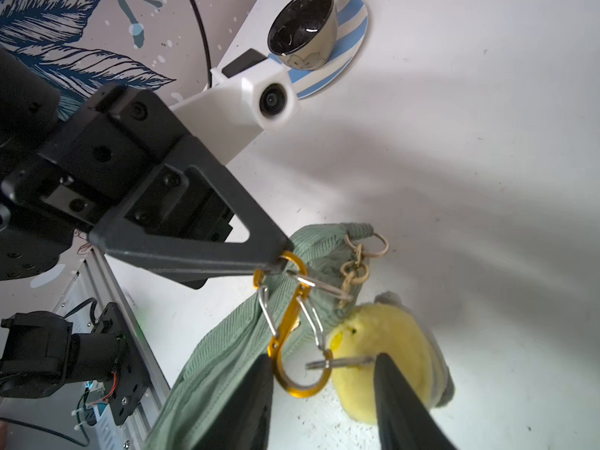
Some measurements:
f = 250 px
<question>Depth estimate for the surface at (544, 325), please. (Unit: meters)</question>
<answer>0.172</answer>
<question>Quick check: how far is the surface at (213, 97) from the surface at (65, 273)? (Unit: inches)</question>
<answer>27.6</answer>
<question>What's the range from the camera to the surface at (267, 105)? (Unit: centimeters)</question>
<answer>15.9</answer>
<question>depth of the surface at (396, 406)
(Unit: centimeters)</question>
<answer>6.8</answer>
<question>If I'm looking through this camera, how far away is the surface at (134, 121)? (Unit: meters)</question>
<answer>0.115</answer>
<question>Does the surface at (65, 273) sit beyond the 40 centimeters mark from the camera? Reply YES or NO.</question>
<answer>YES</answer>
